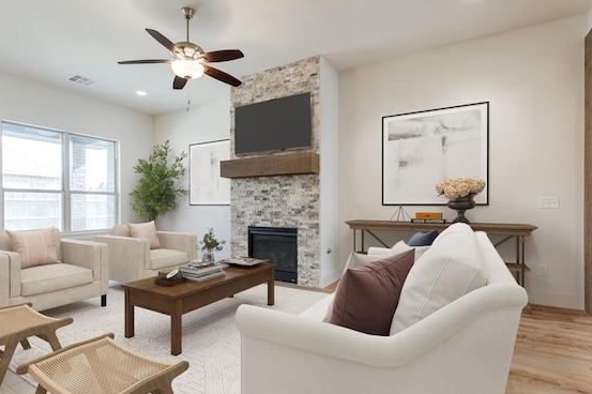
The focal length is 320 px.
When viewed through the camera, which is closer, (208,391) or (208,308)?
(208,391)

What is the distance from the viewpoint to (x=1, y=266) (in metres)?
2.39

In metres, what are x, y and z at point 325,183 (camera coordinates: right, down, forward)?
(0.38, -0.17, 4.18)

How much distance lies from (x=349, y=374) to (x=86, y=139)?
6.00m

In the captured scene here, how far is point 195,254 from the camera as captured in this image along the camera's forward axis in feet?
14.0

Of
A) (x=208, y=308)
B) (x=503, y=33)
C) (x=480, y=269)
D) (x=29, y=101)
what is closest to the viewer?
(x=480, y=269)

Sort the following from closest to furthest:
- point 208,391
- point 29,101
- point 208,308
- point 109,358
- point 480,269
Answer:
point 480,269 < point 109,358 < point 208,391 < point 208,308 < point 29,101

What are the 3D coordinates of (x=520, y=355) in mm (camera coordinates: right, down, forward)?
(1556, 1108, 2265)

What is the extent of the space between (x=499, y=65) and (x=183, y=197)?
5.17 meters

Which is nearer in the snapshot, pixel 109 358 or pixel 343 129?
pixel 109 358

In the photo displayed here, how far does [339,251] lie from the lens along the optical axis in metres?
4.49

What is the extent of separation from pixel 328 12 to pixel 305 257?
108 inches

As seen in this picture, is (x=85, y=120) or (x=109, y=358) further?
(x=85, y=120)

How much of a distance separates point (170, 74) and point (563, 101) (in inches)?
185

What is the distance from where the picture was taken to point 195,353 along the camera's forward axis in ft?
7.06

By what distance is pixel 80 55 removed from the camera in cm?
384

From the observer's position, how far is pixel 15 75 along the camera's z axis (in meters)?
4.33

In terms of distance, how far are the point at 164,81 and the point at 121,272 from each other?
2.84m

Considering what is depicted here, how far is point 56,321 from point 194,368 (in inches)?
33.9

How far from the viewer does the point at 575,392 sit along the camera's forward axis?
184 centimetres

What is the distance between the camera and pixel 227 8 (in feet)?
9.94

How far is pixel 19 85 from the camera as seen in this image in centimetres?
439

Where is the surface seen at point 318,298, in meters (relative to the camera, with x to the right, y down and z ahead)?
(0.25, 1.14, 3.56)
